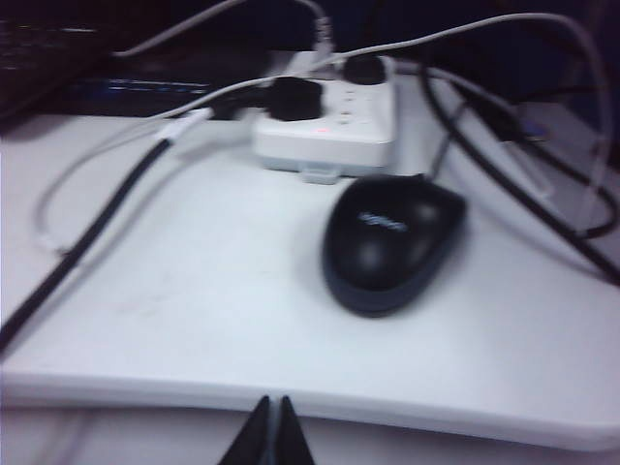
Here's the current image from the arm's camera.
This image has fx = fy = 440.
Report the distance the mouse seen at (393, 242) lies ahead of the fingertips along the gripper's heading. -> 0.104 m.
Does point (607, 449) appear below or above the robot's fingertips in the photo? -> Below.
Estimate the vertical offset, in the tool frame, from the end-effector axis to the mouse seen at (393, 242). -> Down: 0.026 m.
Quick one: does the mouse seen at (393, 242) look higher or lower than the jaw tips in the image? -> Higher.
